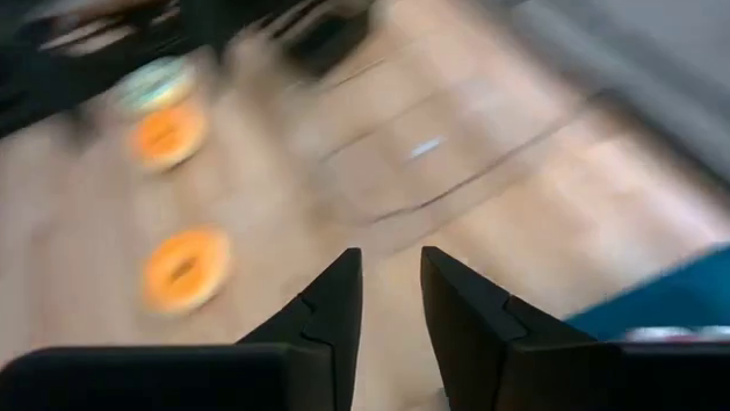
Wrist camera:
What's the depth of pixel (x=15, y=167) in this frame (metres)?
0.50 metres
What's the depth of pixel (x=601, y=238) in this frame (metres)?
0.36 metres
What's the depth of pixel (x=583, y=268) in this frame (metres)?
0.35 metres
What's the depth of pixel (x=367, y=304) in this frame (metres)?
0.36 metres
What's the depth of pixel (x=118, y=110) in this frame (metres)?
0.53 metres
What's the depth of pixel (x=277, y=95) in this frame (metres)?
0.50 metres
